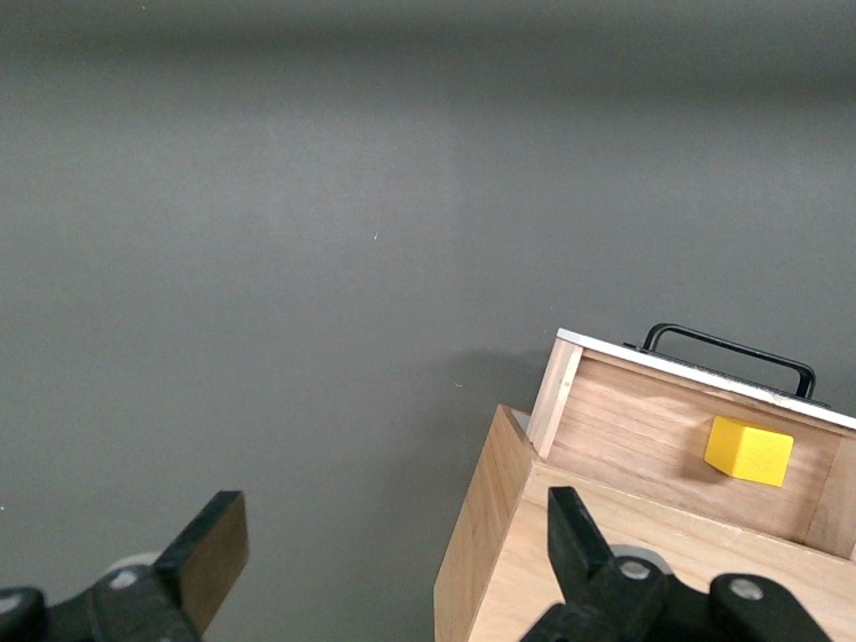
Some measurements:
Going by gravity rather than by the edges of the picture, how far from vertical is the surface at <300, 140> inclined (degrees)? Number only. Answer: 90
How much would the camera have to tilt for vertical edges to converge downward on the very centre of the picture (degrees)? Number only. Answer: 5
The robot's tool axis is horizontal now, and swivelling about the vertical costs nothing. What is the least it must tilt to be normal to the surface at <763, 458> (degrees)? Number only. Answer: 89
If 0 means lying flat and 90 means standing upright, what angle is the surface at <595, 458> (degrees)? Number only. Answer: 2
